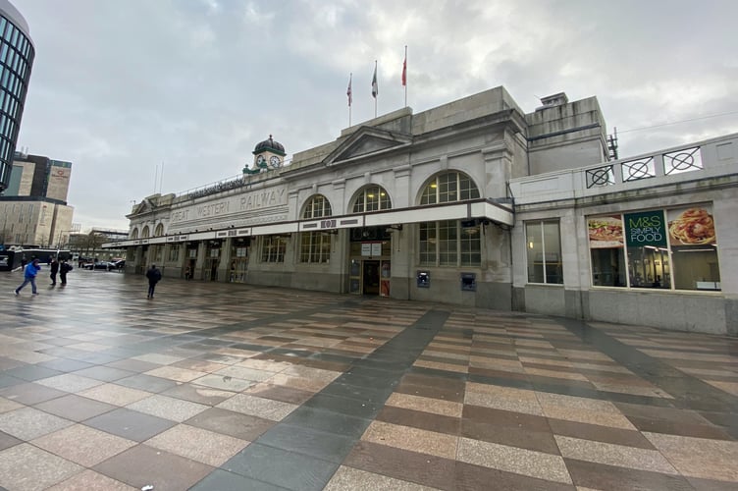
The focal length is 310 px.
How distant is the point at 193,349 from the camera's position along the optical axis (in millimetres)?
6570

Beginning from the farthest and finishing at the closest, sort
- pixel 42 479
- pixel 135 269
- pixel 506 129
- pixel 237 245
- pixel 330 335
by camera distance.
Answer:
pixel 135 269 > pixel 237 245 > pixel 506 129 > pixel 330 335 > pixel 42 479

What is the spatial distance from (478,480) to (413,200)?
16.7 m

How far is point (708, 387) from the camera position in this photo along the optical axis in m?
5.05

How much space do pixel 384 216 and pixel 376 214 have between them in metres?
0.51

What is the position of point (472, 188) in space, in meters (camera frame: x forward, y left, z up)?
(16.92, -5.67, 3.14)

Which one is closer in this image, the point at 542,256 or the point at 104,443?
the point at 104,443

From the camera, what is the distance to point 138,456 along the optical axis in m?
2.87

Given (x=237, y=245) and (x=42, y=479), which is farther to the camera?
(x=237, y=245)

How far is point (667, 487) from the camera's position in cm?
260

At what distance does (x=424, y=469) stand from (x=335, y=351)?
4155 mm

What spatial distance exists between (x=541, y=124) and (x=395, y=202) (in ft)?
30.8

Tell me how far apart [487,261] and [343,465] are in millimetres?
13904

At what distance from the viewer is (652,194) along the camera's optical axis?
11.0 meters

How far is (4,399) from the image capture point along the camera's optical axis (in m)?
3.96

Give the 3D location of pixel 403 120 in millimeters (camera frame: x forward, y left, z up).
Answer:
(19859, -2239, 8042)

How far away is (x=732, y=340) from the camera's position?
8.81 meters

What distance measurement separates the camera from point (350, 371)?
17.7 ft

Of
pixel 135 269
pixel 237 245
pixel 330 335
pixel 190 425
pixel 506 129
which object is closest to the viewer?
pixel 190 425

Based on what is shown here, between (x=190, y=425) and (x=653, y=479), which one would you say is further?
(x=190, y=425)

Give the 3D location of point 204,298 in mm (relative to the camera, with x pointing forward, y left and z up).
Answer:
(16594, 8827, -2819)

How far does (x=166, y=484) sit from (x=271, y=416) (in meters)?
1.31

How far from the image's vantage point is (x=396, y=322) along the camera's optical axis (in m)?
10.6
